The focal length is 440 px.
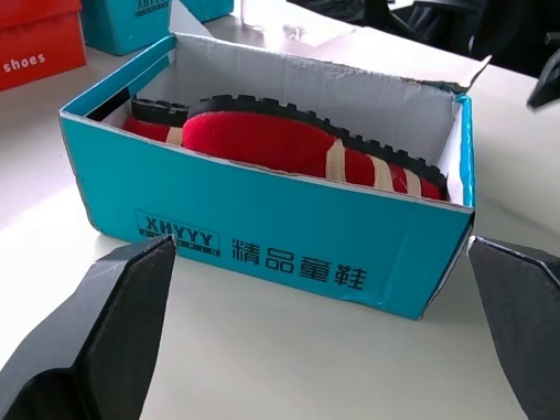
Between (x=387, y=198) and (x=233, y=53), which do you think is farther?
(x=233, y=53)

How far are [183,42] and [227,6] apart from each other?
0.973 feet

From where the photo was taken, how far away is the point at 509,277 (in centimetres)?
8.5

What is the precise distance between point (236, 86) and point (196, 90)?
33 millimetres

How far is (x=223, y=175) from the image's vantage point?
188 mm

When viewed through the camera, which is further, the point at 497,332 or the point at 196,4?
the point at 196,4

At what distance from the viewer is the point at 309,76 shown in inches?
11.42

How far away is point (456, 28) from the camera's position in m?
1.086

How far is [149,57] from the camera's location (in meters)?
0.276

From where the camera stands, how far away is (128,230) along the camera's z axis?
229 millimetres

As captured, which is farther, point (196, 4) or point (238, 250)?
point (196, 4)

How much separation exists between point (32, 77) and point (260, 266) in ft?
0.960

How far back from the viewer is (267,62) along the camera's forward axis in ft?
0.958

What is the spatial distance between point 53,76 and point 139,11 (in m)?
0.109

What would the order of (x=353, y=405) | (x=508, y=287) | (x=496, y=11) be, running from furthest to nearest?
(x=496, y=11) → (x=353, y=405) → (x=508, y=287)

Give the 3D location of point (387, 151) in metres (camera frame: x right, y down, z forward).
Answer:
(0.061, -0.033, 0.248)

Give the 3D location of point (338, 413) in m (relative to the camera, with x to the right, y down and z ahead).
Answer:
(0.023, 0.080, 0.167)

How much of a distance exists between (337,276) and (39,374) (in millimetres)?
160

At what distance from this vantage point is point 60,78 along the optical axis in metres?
0.400

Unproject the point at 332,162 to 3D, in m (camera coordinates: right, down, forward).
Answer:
(0.028, -0.025, 0.232)

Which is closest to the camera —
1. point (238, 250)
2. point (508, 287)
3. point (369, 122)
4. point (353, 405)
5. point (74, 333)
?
point (74, 333)

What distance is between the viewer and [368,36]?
58.0 centimetres

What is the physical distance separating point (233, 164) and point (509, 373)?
0.130 meters
